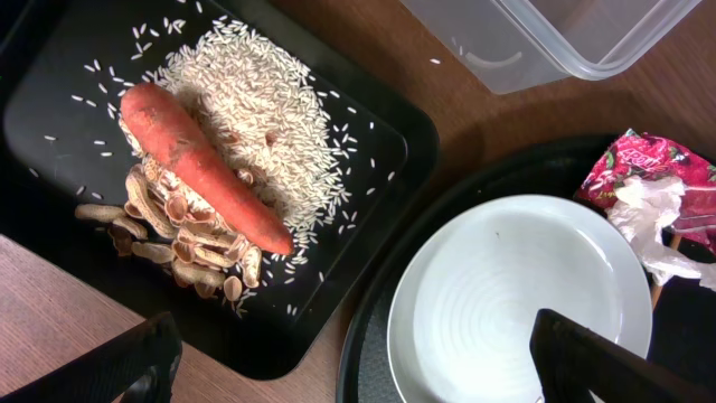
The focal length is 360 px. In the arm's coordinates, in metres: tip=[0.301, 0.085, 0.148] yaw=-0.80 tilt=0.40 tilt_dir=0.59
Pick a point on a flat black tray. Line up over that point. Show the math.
Flat black tray: pixel (67, 67)
Spot straight below the gripper: (340, 237)
Offset right in the image ≈ -0.174 m
Offset up in the image ≈ 0.108 m
Image right, in the arm's axes = (cos(yaw), sin(yaw)) = (cos(-0.80), sin(-0.80)) = (0.697, -0.717)
Image up, in the arm's axes = (-sin(yaw), cos(yaw)) = (0.717, 0.697)
Move = offset right · image right + offset up · image up = -0.174 · (0.697, -0.717) + 0.108 · (0.717, 0.697) = (-0.044, 0.200) m
New position = tip + move = (0.301, 0.085) + (-0.044, 0.200) = (0.257, 0.285) m
Length of the move = √((-0.044)² + 0.200²) = 0.205 m
Lined up before the move (within 0.02 m)? 0.205 ≥ 0.02, so no
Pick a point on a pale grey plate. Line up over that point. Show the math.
Pale grey plate: pixel (515, 302)
Spot straight below the gripper: (340, 237)
Offset right in the image ≈ 0.129 m
Offset up in the image ≈ -0.048 m
Image right, in the arm's axes = (cos(yaw), sin(yaw)) = (cos(-0.80), sin(-0.80)) = (0.697, -0.717)
Image up, in the arm's axes = (-sin(yaw), cos(yaw)) = (0.717, 0.697)
Move = offset right · image right + offset up · image up = 0.129 · (0.697, -0.717) + (-0.048) · (0.717, 0.697) = (0.055, -0.126) m
New position = tip + move = (0.301, 0.085) + (0.055, -0.126) = (0.356, -0.041) m
Length of the move = √(0.055² + (-0.126)²) = 0.137 m
Lined up before the move (within 0.02 m)? 0.137 ≥ 0.02, so no
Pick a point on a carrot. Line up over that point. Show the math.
Carrot: pixel (201, 168)
Spot straight below the gripper: (340, 237)
Offset right in the image ≈ -0.080 m
Offset up in the image ≈ 0.044 m
Image right, in the arm's axes = (cos(yaw), sin(yaw)) = (cos(-0.80), sin(-0.80)) = (0.697, -0.717)
Image up, in the arm's axes = (-sin(yaw), cos(yaw)) = (0.717, 0.697)
Move = offset right · image right + offset up · image up = -0.080 · (0.697, -0.717) + 0.044 · (0.717, 0.697) = (-0.024, 0.088) m
New position = tip + move = (0.301, 0.085) + (-0.024, 0.088) = (0.277, 0.173) m
Length of the move = √((-0.024)² + 0.088²) = 0.091 m
Lined up before the move (within 0.02 m)? 0.091 ≥ 0.02, so no
